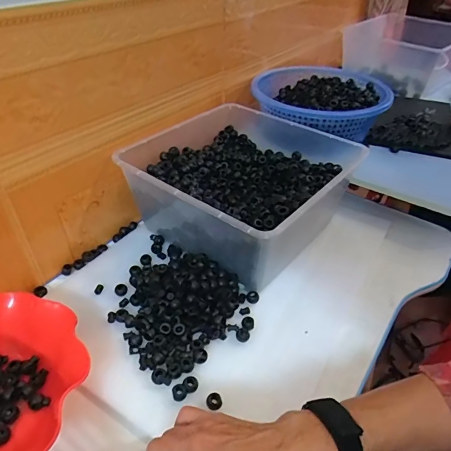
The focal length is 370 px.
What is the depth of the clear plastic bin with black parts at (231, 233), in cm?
63.4
